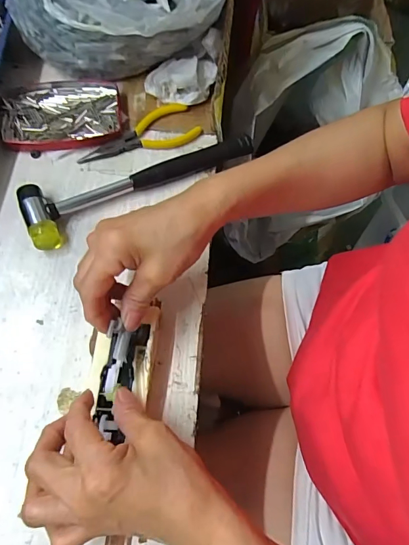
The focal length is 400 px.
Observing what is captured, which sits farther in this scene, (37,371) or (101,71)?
(101,71)

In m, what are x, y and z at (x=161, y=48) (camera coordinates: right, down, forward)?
(-0.043, -0.230, 0.404)

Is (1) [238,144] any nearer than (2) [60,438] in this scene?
No

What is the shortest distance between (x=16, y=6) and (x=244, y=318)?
0.41 metres

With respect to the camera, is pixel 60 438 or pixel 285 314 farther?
pixel 285 314

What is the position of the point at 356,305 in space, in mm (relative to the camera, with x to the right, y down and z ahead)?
(129, 27, 331)

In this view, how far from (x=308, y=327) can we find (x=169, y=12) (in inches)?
13.34

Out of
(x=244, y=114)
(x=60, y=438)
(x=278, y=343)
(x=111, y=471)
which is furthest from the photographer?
(x=244, y=114)

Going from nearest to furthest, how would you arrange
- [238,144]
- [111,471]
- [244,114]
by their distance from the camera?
1. [111,471]
2. [238,144]
3. [244,114]

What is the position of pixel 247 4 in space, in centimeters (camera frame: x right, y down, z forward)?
(11.9, -74.0, 107.4)

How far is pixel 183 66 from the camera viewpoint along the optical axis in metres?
0.41

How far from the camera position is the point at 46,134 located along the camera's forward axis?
1.349ft

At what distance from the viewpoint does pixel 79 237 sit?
1.241ft

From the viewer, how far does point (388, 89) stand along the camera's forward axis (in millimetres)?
664

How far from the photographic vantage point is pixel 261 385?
48.4cm

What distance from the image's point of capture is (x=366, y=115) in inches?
13.15

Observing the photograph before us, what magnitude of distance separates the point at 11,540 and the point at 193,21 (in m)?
0.44

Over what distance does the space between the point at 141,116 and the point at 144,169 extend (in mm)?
75

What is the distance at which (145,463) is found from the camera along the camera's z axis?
0.23 meters

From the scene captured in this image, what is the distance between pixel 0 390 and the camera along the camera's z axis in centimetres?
32.2

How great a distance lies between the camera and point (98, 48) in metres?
0.40

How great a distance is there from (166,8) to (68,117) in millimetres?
152

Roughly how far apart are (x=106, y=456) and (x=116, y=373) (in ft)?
0.25
